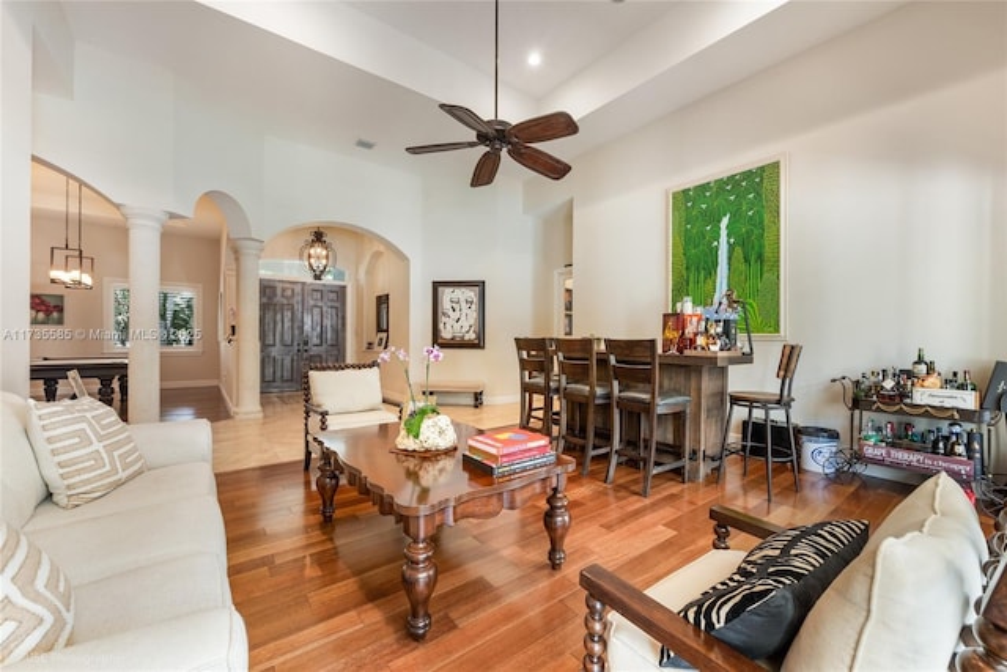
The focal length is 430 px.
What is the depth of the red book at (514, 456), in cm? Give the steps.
Endpoints: (465, 455), (551, 454)
Actual size ≈ 38.0 cm
Size in the image = sqrt((551 - 465)^2 + (455 - 454)^2) = 86 px
Depth = focal length * actual size / size in the image = 430 * 38.0 / 86 = 190.0 cm
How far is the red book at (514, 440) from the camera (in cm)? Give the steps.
Endpoints: (472, 447), (545, 435)
Actual size ≈ 33.9 cm
Size in the image = sqrt((545 - 472)^2 + (447 - 435)^2) = 74 px
Depth = focal length * actual size / size in the image = 430 * 33.9 / 74 = 197.0 cm
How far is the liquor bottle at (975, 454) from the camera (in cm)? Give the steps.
Endpoints: (973, 428), (976, 480)
Actual size ≈ 33.4 cm
Size in the image = sqrt((976 - 973)^2 + (480 - 428)^2) = 52 px
Depth = focal length * actual size / size in the image = 430 * 33.4 / 52 = 276.2 cm
